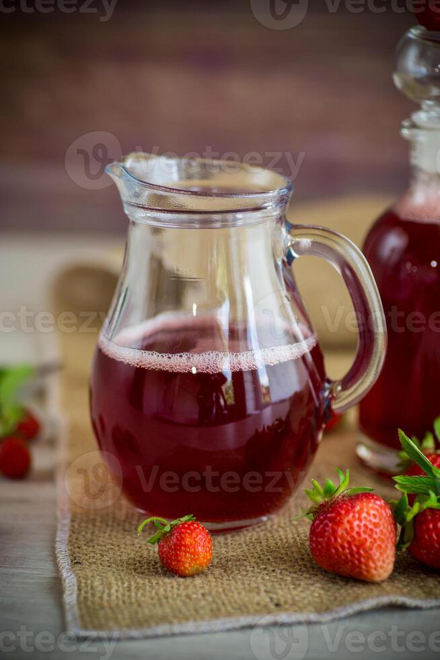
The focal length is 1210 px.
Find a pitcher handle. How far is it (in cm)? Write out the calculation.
Location: (360, 304)
Edges: (323, 227), (370, 387)
Span in pixels = sqrt((370 - 323)**2 + (387 - 227)**2) = 167 px
Real span ~ 7.9 cm
Depth = focal length * real span / span in pixels = 1210 * 7.9 / 167 = 57.2 cm
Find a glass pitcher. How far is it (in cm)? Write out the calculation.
Location: (219, 344)
Edges: (219, 161), (219, 527)
Span in pixels = 527 - 161 = 366 px
Real span ~ 16.8 cm
Depth = focal length * real span / span in pixels = 1210 * 16.8 / 366 = 55.5 cm
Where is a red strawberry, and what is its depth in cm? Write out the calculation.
Location: (352, 531)
Edges: (313, 480), (381, 580)
Span in pixels = sqrt((381 - 313)**2 + (580 - 480)**2) = 121 px
Real span ~ 5.1 cm
Depth = focal length * real span / span in pixels = 1210 * 5.1 / 121 = 51.0 cm
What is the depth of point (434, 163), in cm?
61.3
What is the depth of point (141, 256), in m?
0.568
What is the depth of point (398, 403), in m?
0.622
